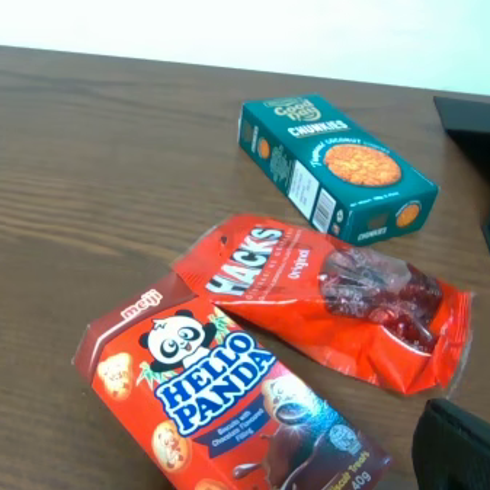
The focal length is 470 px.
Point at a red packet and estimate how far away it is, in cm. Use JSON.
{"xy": [352, 306], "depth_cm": 25.0}
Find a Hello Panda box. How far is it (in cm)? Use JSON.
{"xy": [258, 451], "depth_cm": 19.1}
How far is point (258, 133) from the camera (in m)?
0.404
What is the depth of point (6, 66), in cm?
56.2
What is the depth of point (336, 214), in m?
0.328
